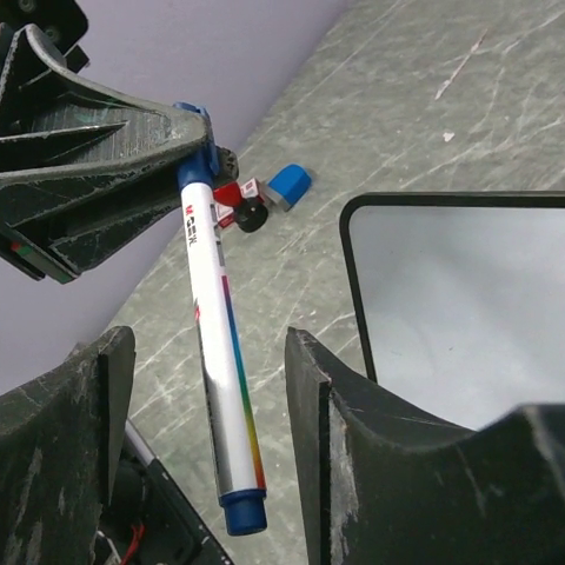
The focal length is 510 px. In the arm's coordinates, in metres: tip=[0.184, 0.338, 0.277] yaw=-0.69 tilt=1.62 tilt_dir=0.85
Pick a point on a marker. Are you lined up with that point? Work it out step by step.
Marker: at (228, 403)
Going straight down, the gripper lands at: (495, 555)
Gap right in the image ≈ 0.014 m (measured in the arm's xy plane; from this camera angle, the point appears left of the landing spot)
Gap up in the image ≈ -0.028 m (measured in the arm's xy plane; from this camera angle, the point appears above the landing spot)
Image right, in the arm's axes = (cos(yaw), sin(yaw)) = (cos(-0.69), sin(-0.69)) = (0.771, -0.637)
Image up, in the arm's axes = (-sin(yaw), cos(yaw)) = (0.637, 0.771)
Move = gap right · image right + gap up · image up = 0.014 · (0.771, -0.637) + (-0.028) · (0.637, 0.771) = (-0.007, -0.031) m
Target = tip + move = (0.184, 0.338) + (-0.007, -0.031) = (0.177, 0.307) m
Length of the move = √((-0.007)² + (-0.031)²) = 0.032 m
Lined up (within 0.02 m)? 0.032 ≥ 0.02, so no
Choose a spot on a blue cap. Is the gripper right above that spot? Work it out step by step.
Blue cap: at (243, 503)
Going straight down, the gripper lands at: (495, 555)
Gap right in the image ≈ 0.014 m (measured in the arm's xy plane; from this camera angle, the point appears left of the landing spot)
Gap up in the image ≈ -0.049 m (measured in the arm's xy plane; from this camera angle, the point appears above the landing spot)
Image right, in the arm's axes = (cos(yaw), sin(yaw)) = (cos(-0.69), sin(-0.69)) = (0.771, -0.637)
Image up, in the arm's axes = (-sin(yaw), cos(yaw)) = (0.637, 0.771)
Move = gap right · image right + gap up · image up = 0.014 · (0.771, -0.637) + (-0.049) · (0.637, 0.771) = (-0.020, -0.047) m
Target = tip + move = (0.184, 0.338) + (-0.020, -0.047) = (0.164, 0.291) m
Length of the move = √((-0.020)² + (-0.047)²) = 0.051 m
Lined up (within 0.02 m)? 0.051 ≥ 0.02, so no
